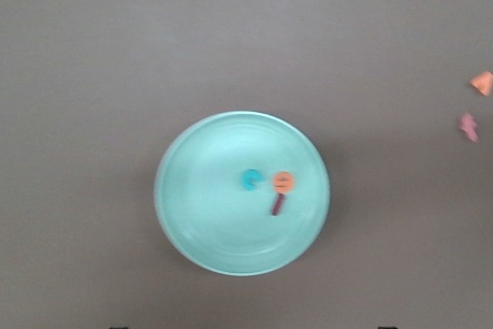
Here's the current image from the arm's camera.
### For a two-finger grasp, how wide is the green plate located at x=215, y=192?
about 20.0 cm

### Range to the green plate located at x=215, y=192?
about 49.7 cm

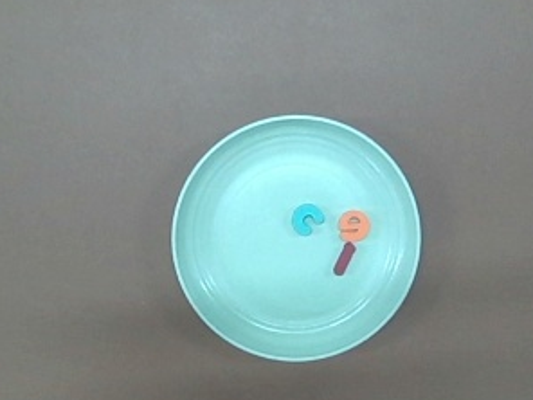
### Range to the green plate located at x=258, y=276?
about 57.5 cm

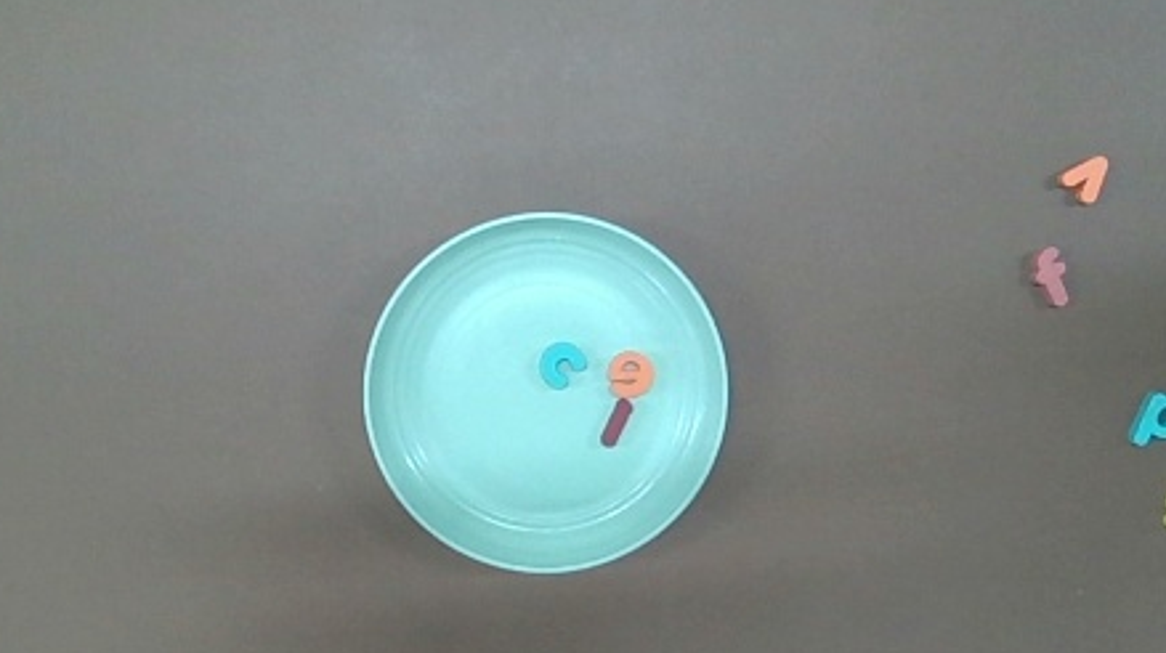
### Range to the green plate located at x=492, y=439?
about 57.9 cm

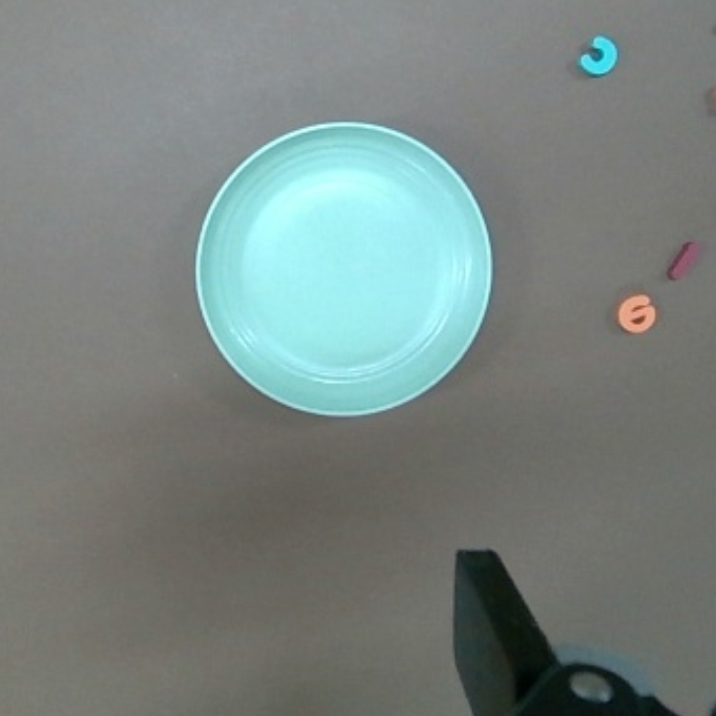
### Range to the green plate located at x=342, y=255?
about 56.2 cm

